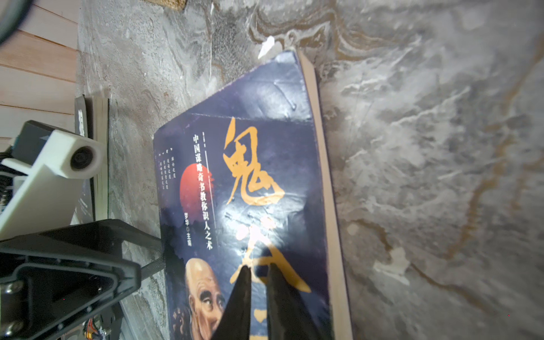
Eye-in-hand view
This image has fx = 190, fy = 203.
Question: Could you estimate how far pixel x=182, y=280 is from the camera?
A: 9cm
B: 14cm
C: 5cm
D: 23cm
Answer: B

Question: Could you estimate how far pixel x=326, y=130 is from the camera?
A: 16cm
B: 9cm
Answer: B

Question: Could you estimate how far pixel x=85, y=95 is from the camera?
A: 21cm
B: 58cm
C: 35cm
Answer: C

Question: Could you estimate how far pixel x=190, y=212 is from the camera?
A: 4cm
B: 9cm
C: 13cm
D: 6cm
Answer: C

